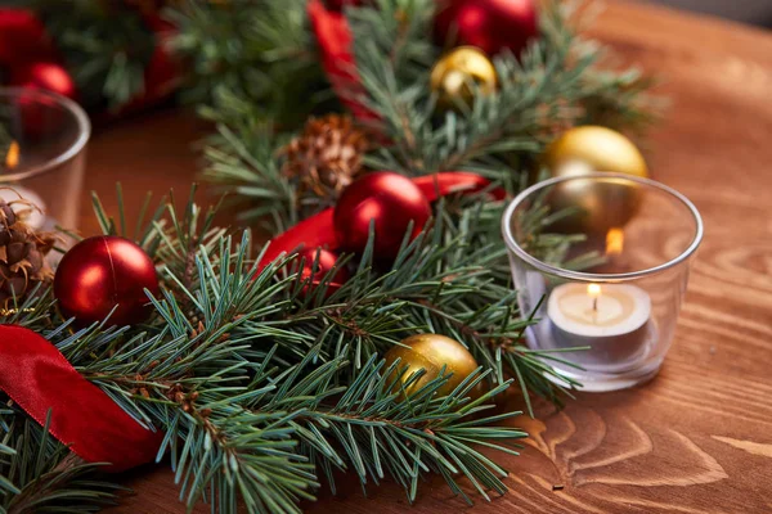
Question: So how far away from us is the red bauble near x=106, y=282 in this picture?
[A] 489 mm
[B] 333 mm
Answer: [A]

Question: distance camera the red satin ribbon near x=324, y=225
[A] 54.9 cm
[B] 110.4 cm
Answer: [A]

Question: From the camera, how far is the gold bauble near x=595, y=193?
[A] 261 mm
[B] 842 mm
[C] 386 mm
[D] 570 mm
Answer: [D]

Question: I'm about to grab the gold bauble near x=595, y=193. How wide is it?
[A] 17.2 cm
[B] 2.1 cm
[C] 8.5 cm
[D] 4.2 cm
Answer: [D]

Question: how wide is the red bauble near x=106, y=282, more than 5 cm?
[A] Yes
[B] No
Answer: [B]

